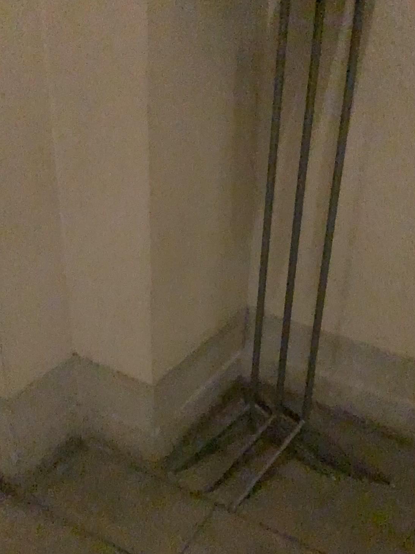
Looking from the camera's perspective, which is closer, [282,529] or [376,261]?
[282,529]

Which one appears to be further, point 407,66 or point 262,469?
point 262,469

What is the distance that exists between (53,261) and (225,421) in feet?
2.59

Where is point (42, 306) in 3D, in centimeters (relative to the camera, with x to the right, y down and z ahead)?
(-47, 8, 172)

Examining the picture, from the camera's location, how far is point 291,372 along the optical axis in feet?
7.12

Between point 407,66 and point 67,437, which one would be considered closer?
point 407,66

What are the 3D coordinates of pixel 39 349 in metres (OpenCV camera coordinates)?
(-0.48, 0.21, 1.74)

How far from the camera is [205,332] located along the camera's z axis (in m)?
2.04

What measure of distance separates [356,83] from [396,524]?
1.28 metres

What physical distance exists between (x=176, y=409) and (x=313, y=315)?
1.84 feet

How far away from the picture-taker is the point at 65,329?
188 cm

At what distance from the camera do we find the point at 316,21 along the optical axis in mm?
1678

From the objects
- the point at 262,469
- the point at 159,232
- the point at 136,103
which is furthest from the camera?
the point at 262,469

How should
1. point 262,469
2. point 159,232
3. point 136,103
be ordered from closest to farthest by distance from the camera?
point 136,103 < point 159,232 < point 262,469

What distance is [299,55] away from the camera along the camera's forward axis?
1580mm

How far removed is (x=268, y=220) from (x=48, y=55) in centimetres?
84

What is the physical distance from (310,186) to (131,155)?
2.23 ft

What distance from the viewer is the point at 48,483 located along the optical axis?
1.83m

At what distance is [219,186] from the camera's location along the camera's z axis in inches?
72.7

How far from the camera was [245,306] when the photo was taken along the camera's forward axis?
219cm

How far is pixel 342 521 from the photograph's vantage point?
68.0 inches

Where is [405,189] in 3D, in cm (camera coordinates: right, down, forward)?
(59, -26, 178)

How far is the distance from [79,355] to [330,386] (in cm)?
90
